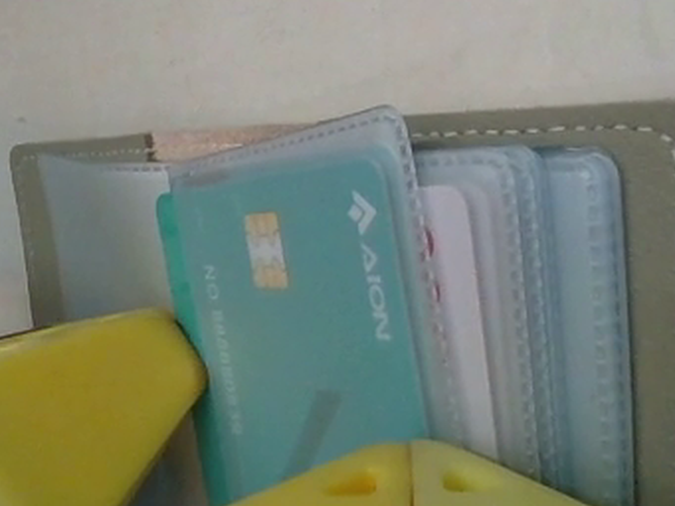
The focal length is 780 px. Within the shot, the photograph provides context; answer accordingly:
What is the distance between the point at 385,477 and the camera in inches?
3.28

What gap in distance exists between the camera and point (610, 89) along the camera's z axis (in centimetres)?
8.0

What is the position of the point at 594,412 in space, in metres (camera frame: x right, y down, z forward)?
(0.028, 0.017, 0.083)

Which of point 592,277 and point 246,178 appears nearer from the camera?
point 592,277

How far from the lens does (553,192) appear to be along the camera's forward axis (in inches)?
3.26

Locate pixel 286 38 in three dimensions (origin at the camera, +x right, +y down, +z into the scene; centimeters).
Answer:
(-0.8, -3.3, 11.8)

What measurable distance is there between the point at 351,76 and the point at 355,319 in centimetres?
3.5

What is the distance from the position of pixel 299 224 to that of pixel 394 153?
0.065ft

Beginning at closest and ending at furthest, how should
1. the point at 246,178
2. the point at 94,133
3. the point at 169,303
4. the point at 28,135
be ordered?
the point at 246,178 → the point at 169,303 → the point at 94,133 → the point at 28,135

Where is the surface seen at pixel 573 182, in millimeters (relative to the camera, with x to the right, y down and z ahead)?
(25, -7, 81)

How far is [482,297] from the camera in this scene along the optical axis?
0.282ft

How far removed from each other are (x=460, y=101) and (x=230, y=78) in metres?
0.049

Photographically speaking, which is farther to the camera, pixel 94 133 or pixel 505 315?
pixel 94 133

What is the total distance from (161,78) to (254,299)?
2.18 inches

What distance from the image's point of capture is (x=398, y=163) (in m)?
0.088

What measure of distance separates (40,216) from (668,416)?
14.5 centimetres

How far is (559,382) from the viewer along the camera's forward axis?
85mm

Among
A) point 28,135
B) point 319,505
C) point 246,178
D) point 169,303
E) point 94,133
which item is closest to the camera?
point 319,505

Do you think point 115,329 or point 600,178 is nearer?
point 600,178

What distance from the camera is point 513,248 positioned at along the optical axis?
0.271ft

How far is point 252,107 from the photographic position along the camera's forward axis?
0.127 m

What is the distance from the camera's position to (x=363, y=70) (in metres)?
0.107
